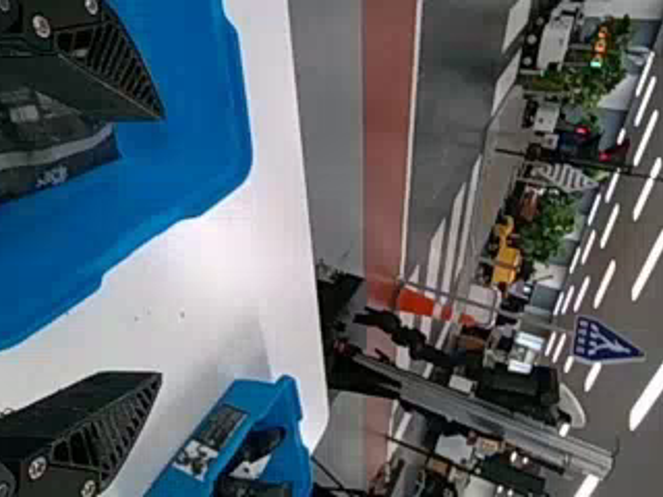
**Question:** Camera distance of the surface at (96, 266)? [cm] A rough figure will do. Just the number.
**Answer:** 28

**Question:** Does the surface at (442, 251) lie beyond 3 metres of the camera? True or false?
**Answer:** true

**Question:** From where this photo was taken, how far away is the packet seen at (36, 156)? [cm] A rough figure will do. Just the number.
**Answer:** 25

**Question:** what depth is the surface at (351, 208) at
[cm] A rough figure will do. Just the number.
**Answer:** 284

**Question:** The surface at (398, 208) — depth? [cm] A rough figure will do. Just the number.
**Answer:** 377

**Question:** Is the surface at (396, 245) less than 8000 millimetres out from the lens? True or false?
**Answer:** true

